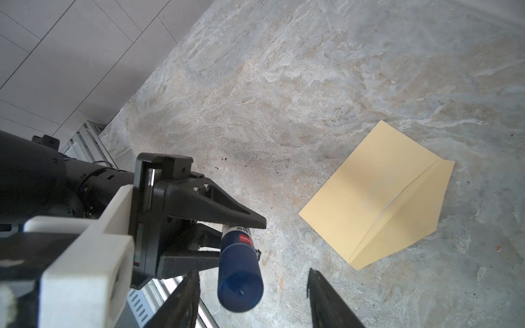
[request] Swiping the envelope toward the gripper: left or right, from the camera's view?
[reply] Left
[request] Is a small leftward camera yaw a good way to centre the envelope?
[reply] No
